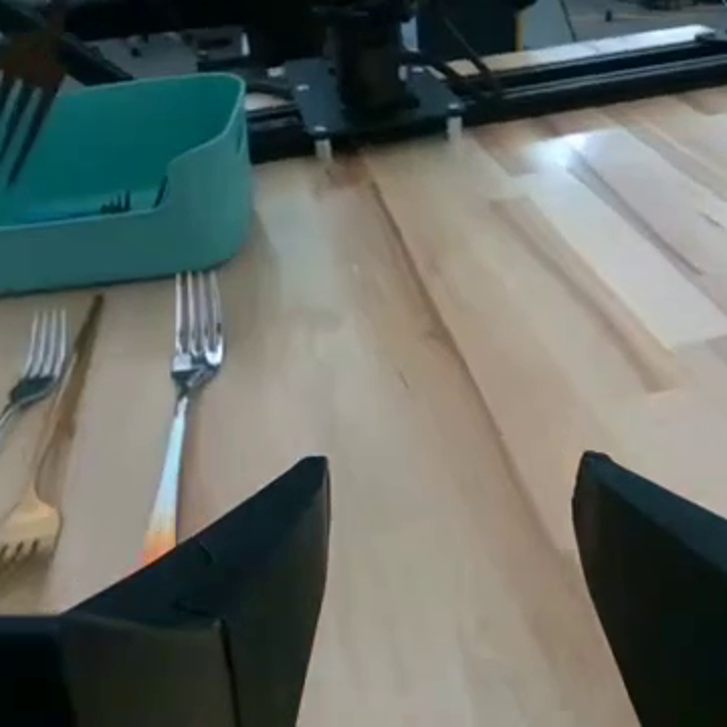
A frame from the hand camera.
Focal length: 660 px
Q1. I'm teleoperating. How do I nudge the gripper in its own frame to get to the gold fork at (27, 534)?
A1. left 15.7 centimeters, down 9.6 centimeters and forward 12.1 centimeters

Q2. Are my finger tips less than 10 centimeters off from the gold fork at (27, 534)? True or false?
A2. false

